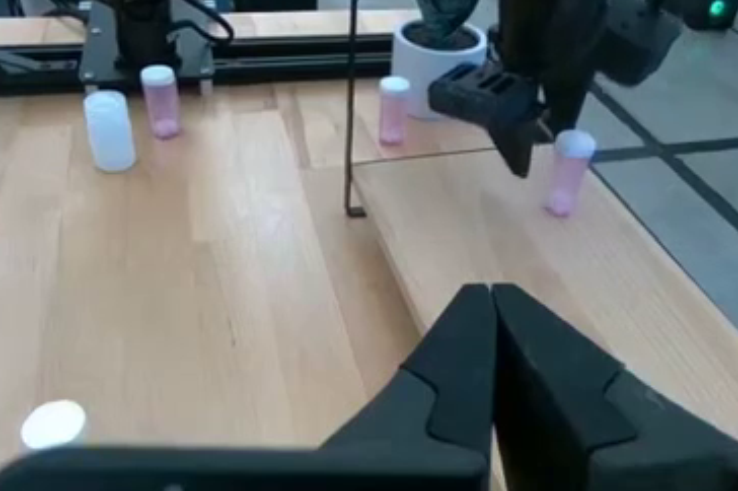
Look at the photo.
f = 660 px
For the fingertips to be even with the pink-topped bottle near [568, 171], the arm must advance 0.36m.
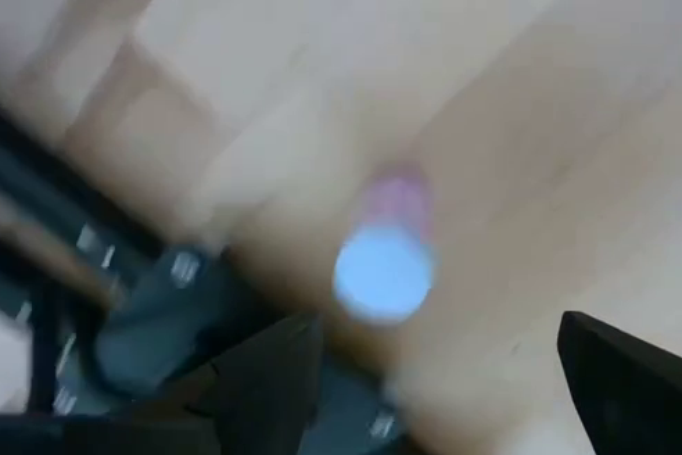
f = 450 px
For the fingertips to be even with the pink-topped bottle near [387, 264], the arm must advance 0.02m.
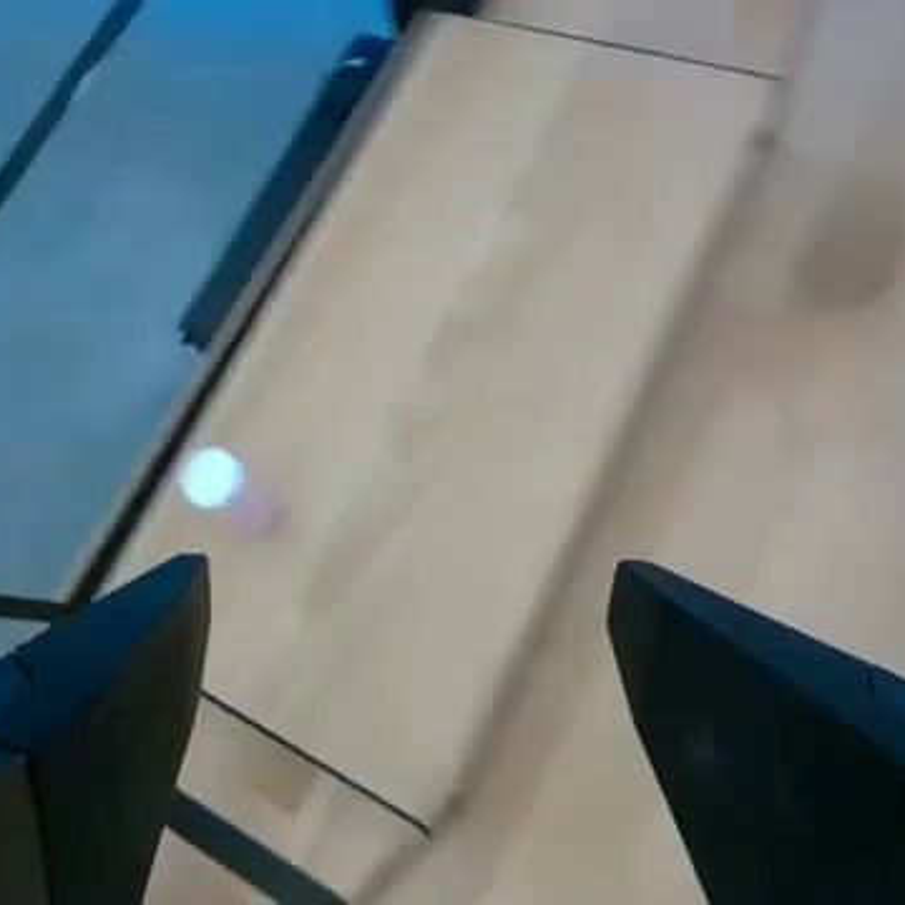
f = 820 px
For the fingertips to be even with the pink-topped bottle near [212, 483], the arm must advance 0.23m.
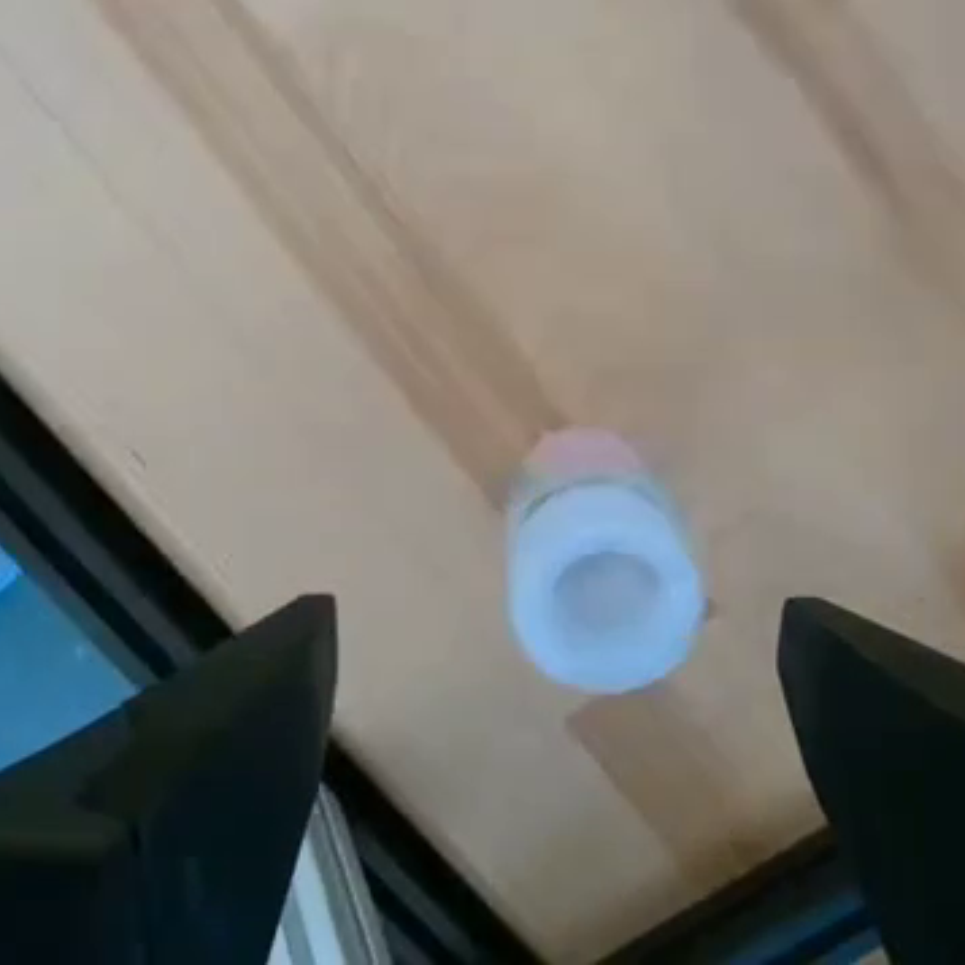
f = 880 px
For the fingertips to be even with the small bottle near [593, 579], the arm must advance 0.03m.
